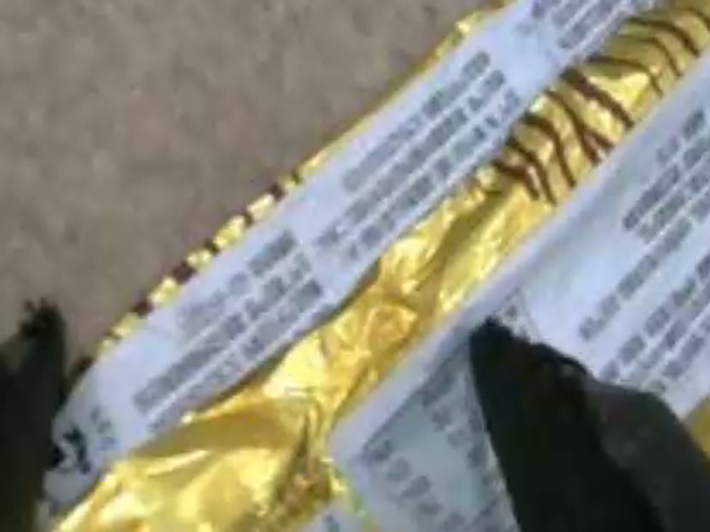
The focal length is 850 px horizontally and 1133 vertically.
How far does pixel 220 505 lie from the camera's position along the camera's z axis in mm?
123

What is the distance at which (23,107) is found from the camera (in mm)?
130

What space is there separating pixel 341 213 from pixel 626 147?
0.164 ft

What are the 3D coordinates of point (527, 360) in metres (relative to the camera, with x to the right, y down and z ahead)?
(0.023, 0.010, 0.121)

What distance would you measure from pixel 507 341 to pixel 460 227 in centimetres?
2.2

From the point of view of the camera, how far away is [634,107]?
6.19 inches

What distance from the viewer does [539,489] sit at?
0.115m

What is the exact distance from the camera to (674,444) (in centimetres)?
10.4

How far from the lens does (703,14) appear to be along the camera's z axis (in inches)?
6.59

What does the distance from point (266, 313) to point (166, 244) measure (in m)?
0.018

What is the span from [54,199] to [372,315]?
0.052 m

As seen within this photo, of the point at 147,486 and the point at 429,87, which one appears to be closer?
the point at 147,486

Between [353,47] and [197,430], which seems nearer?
[197,430]

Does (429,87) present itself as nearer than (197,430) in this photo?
No

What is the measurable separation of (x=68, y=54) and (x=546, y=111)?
8.1 cm

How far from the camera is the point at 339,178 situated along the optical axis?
0.144m

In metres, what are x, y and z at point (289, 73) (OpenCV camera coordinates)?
(-0.012, -0.024, 0.147)

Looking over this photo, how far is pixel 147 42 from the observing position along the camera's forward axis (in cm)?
14.0

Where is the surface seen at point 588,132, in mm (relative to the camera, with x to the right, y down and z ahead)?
(38, -16, 154)

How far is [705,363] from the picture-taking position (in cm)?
14.9
